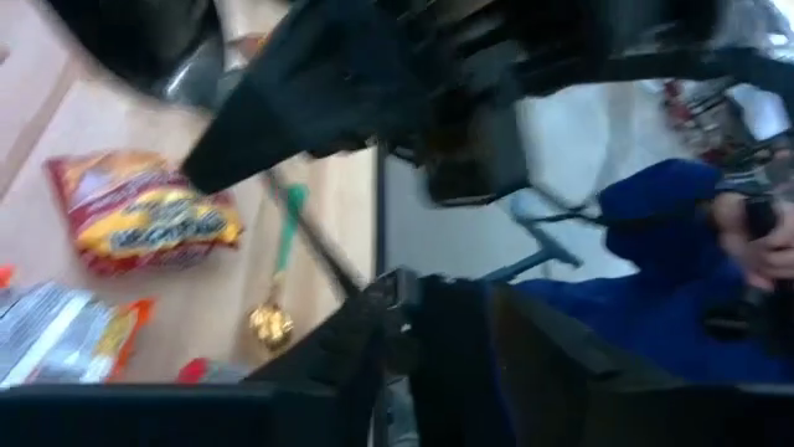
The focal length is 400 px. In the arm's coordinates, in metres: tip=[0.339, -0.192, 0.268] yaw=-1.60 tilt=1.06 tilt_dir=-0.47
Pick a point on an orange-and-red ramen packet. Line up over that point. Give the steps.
Orange-and-red ramen packet: at (144, 222)
Where the gripper would land: (187, 412)
Offset right in the image ≈ -0.072 m
Offset up in the image ≈ 0.121 m
Image right, in the arm's axes = (cos(yaw), sin(yaw)) = (cos(-1.60), sin(-1.60)) = (-0.029, -1.000)
Image up, in the arm's axes = (-sin(yaw), cos(yaw)) = (1.000, -0.029)
Move = offset right × image right + offset up × image up = -0.072 × (-0.029, -1.000) + 0.121 × (1.000, -0.029) = (0.123, 0.068) m
New position = tip + move = (0.339, -0.192) + (0.123, 0.068) = (0.462, -0.124) m
Distance to move = √(0.123² + 0.068²) = 0.141 m
Lined up already (within 0.02 m)? 0.141 ≥ 0.02, so no
